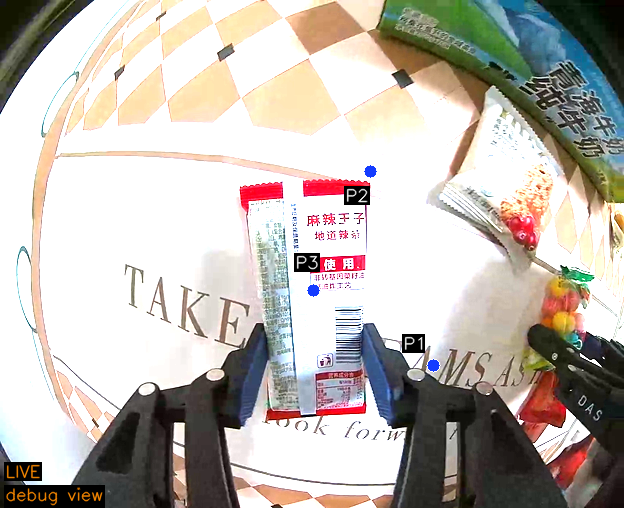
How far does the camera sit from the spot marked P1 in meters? about 0.134m
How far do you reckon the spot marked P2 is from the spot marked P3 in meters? about 0.072m
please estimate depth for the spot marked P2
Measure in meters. about 0.122m
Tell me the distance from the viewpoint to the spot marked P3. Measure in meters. about 0.113m
